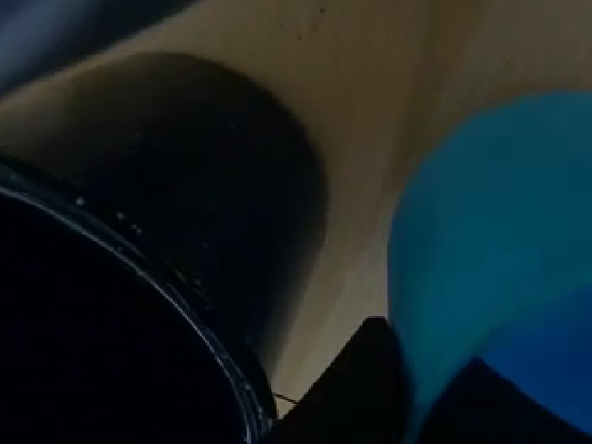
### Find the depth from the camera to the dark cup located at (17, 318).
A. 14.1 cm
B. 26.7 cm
A.

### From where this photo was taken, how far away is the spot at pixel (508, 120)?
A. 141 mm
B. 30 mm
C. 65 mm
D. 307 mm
A.

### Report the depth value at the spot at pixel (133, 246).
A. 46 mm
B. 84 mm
B.

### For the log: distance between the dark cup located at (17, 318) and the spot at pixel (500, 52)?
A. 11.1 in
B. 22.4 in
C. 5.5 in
C.

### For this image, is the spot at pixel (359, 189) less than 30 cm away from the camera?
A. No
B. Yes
B.

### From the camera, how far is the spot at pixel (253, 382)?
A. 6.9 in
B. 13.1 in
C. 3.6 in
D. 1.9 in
C.

